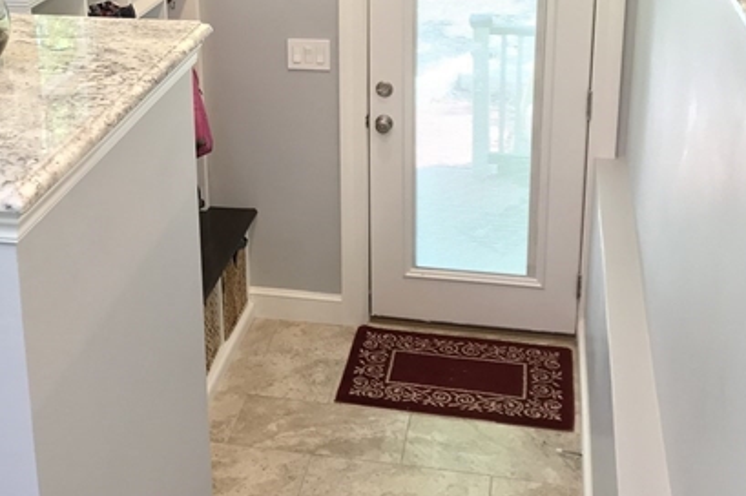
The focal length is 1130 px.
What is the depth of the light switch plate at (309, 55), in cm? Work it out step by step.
Endpoints: (286, 55), (331, 55)
Real size: about 17.7 cm
Apparent size = 331 - 286 = 45 px
Depth = focal length * real size / apparent size = 1130 * 17.7 / 45 = 444.5 cm
